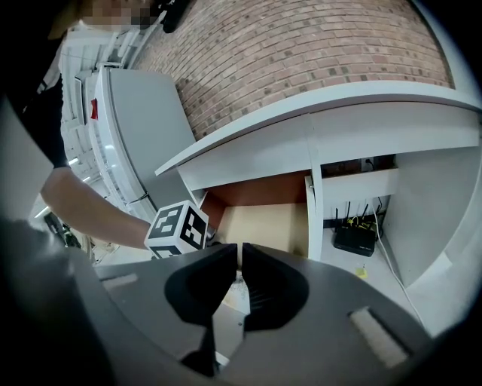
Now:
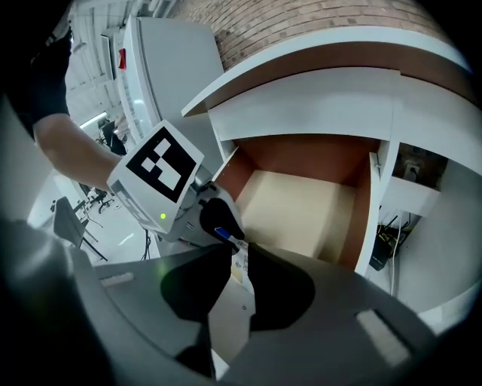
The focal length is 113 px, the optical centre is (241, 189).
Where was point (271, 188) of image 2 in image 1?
[242, 218]
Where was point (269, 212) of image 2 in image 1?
[245, 240]
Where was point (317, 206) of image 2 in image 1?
[281, 225]
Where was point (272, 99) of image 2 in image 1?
[224, 159]
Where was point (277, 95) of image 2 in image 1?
[227, 155]
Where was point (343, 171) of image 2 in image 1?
[293, 194]
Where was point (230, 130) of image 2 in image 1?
[197, 182]
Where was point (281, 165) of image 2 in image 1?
[245, 199]
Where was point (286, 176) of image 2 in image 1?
[252, 207]
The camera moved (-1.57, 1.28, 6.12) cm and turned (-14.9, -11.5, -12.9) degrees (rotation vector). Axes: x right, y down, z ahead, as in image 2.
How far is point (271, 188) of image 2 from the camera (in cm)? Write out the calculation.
Same point in image 1: (242, 218)
Lens distortion: small
With the camera's turn undone = (242, 218) rotated by (14.9, 11.5, 12.9) degrees = (261, 190)
Disparity in x = 261 - 271 = -10 px
Pixels from centre = 261 - 241 = 20 px
Depth = (focal length * move right - pixels from centre * move ahead) / disparity = (113 * (-1.57) - 20 * 6.12) / (-10) = (-177.41 - 122.4) / (-10) = -299.81 / (-10) = 30.0 cm
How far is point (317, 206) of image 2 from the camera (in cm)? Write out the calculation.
Same point in image 1: (281, 225)
Lens distortion: too large to triangulate
Estimated depth ~ 21.0 cm
